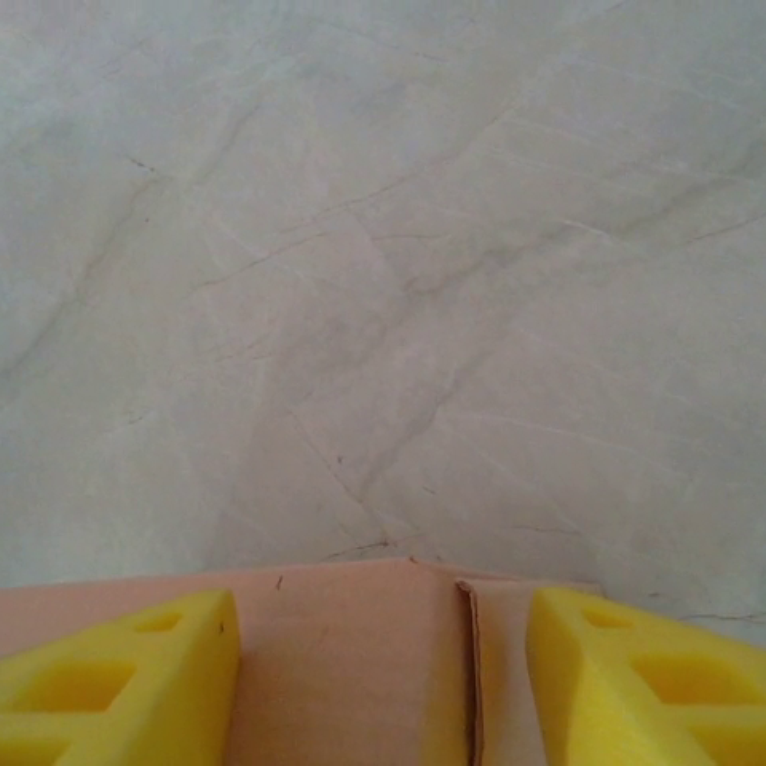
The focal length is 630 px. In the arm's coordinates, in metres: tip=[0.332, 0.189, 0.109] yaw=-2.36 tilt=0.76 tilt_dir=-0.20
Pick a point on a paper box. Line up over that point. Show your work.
Paper box: pixel (348, 672)
Where the gripper would land: (382, 621)
Gap right in the image ≈ -0.003 m
Gap up in the image ≈ -0.007 m
Image right, in the arm's axes = (cos(yaw), sin(yaw)) = (cos(-2.36), sin(-2.36)) = (-0.710, -0.704)
Image up, in the arm's axes = (-sin(yaw), cos(yaw)) = (0.704, -0.710)
Move = gap right × image right + gap up × image up = -0.003 × (-0.710, -0.704) + (-0.007) × (0.704, -0.710) = (-0.003, 0.007) m
Target = tip + move = (0.332, 0.189) + (-0.003, 0.007) = (0.329, 0.196) m
Distance to move = √((-0.003)² + 0.007²) = 0.008 m
Lined up already (within 0.02 m)? 0.008 < 0.02, so yes
